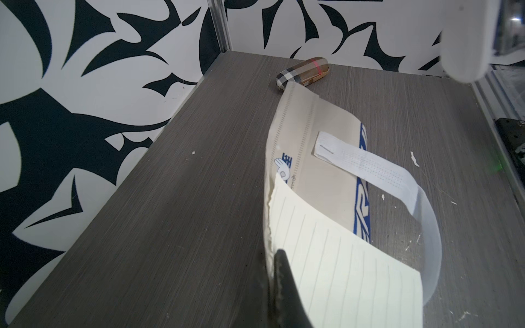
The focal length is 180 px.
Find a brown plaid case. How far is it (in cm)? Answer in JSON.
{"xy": [309, 71], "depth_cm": 49.3}
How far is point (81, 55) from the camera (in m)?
0.30
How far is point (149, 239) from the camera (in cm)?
31.3
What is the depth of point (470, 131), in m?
0.40
